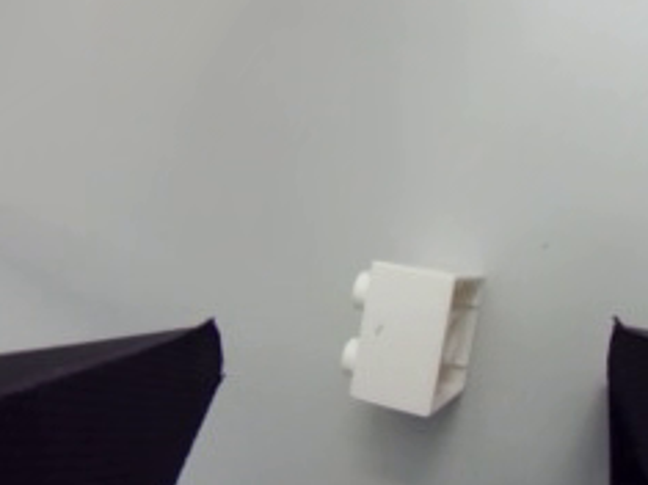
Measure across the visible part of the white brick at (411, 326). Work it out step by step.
Real size ≈ 3.2 cm
Edges: (398, 410), (421, 269)
Size in pixels = √((421 - 398)² + (410 - 269)²) = 143 px
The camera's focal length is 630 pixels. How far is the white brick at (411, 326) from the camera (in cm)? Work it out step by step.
Depth = focal length · real size / size in pixels = 630 · 3.2 / 143 = 14.1 cm
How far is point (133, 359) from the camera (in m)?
0.075
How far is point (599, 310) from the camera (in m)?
0.149
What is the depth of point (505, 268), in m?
0.158
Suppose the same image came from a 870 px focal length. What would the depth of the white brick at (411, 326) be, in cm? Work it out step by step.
Depth = focal length · real size / size in pixels = 870 · 3.2 / 143 = 19.5 cm
